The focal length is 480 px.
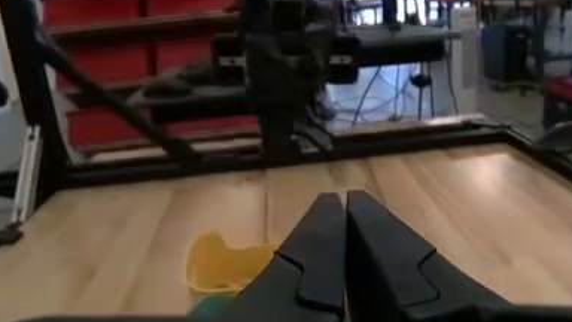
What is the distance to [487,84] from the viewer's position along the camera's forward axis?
14.613 ft

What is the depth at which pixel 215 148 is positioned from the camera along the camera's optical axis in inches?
32.96

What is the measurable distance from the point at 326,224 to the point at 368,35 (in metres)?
1.147

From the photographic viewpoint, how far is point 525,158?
2.315 ft

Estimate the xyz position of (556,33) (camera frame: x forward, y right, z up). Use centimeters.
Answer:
(417.9, 235.3, 110.9)

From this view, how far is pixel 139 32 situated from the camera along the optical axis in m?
2.471

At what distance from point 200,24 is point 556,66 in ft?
10.543

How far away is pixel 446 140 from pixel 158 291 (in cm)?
51.1

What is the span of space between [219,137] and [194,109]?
178 millimetres

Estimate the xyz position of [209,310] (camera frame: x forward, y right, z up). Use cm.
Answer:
(35.2, -5.4, -10.5)

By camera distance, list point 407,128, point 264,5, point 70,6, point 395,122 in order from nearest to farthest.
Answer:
point 264,5
point 407,128
point 395,122
point 70,6

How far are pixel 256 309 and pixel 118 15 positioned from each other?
2.627 metres

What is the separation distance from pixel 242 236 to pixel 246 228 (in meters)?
0.017

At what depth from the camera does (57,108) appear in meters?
0.771

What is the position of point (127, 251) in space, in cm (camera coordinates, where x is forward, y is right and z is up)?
(56.2, -18.0, -10.2)

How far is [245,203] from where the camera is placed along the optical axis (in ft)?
2.140

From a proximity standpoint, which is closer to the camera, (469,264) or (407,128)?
(469,264)

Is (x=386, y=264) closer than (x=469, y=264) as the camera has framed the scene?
Yes

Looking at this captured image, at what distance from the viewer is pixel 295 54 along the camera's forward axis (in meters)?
0.605

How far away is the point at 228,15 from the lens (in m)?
2.461

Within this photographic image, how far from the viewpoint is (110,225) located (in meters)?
0.627

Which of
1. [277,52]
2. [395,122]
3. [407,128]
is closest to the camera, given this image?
[277,52]

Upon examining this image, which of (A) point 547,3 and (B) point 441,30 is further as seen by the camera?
(A) point 547,3
